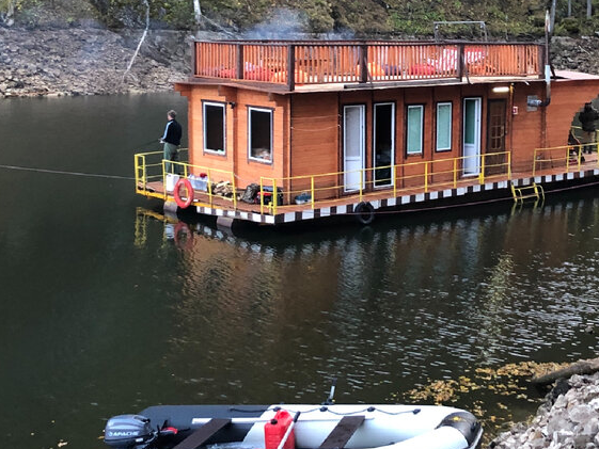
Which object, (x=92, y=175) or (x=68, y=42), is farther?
(x=68, y=42)

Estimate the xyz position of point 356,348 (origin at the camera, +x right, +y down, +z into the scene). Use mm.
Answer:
(1031, 2176, 15382)

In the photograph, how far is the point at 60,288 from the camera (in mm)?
18882

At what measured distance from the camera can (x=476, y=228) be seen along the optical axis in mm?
23790

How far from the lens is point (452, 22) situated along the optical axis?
48.5 m

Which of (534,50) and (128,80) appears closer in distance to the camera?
(534,50)

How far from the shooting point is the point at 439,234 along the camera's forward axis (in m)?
23.3

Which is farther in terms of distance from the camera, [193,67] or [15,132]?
[15,132]

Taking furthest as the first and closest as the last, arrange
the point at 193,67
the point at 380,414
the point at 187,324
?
1. the point at 193,67
2. the point at 187,324
3. the point at 380,414

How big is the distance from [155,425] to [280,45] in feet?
40.9

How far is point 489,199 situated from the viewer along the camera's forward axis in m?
26.2

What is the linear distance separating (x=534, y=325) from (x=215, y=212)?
10.2 meters

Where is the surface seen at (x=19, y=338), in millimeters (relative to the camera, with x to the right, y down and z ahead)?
(-4916, 1978, 16291)

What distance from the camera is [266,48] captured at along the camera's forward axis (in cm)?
2262

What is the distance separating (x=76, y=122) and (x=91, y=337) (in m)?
24.4

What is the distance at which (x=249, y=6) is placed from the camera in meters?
52.0

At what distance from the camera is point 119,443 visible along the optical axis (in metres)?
11.5

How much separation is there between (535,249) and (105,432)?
13.1 meters

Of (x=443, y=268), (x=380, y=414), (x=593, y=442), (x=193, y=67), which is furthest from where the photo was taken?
(x=193, y=67)

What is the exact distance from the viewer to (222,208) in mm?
23336

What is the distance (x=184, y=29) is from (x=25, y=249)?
32210mm

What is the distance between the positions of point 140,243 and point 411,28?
36.8 m

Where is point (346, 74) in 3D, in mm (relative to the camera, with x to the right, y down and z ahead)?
(1278, -4116, 23010)
